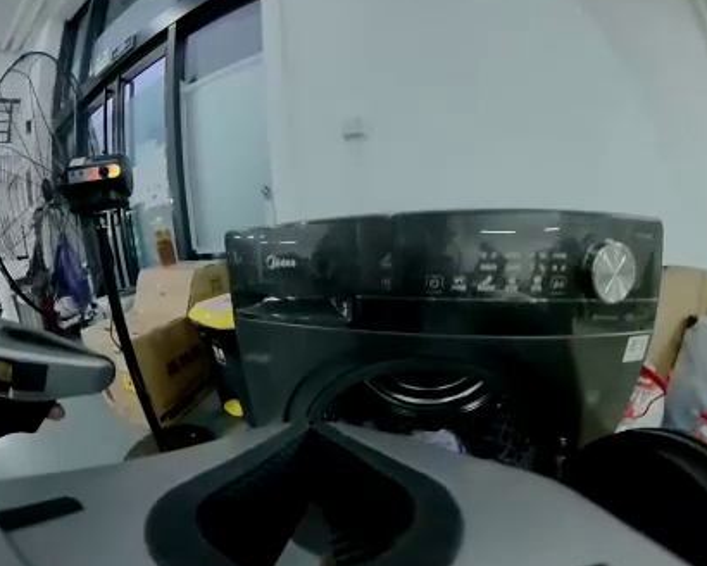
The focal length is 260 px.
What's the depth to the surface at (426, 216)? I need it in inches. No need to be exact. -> 10 in
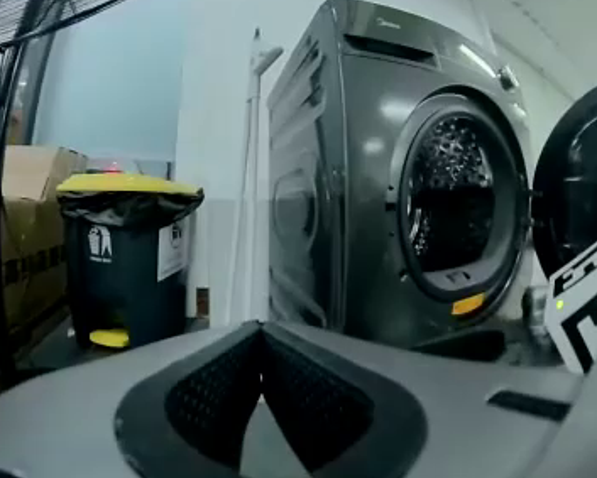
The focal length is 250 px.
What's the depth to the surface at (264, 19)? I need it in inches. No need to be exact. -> 38 in
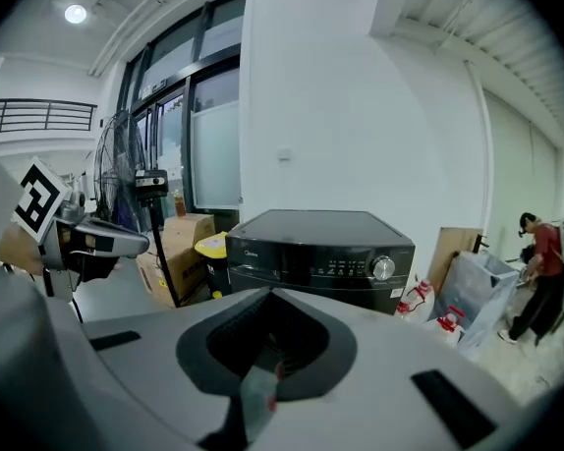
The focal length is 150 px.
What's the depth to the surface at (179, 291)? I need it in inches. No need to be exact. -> 43 in
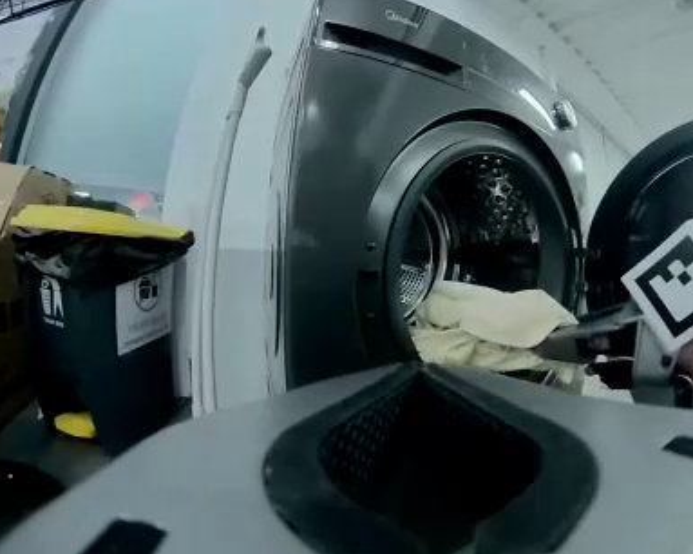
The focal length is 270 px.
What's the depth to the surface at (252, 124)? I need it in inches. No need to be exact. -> 35 in
